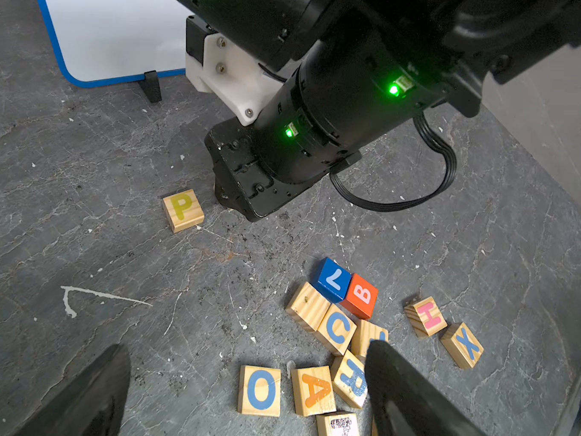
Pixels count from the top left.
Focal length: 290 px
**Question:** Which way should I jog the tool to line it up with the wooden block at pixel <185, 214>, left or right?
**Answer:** left

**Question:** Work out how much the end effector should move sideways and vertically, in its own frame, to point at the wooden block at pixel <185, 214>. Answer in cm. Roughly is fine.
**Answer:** left by 6, then down by 4

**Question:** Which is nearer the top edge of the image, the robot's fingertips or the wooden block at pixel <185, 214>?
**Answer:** the wooden block at pixel <185, 214>

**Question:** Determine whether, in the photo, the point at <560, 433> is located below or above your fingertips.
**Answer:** below

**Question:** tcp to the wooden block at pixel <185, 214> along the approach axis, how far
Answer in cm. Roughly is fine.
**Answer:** 17

